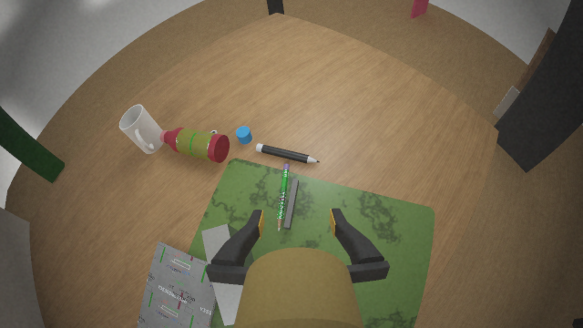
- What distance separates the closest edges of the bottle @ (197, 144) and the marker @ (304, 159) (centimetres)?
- 6 cm
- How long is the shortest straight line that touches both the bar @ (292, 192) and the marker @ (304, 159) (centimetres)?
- 4 cm
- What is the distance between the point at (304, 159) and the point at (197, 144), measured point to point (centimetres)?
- 21 cm
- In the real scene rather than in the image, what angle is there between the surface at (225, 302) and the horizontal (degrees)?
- 0 degrees
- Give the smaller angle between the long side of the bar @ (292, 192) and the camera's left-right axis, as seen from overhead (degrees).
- 80 degrees
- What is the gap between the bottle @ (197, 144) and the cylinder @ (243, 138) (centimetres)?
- 2 cm
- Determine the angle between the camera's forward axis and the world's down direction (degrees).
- 29 degrees
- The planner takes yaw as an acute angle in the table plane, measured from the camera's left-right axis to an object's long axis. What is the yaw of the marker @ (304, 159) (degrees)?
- 19 degrees
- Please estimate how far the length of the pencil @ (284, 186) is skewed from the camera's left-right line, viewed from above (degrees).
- 84 degrees
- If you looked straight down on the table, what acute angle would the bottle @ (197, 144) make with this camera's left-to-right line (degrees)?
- 17 degrees
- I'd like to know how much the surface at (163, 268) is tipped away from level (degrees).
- 0 degrees
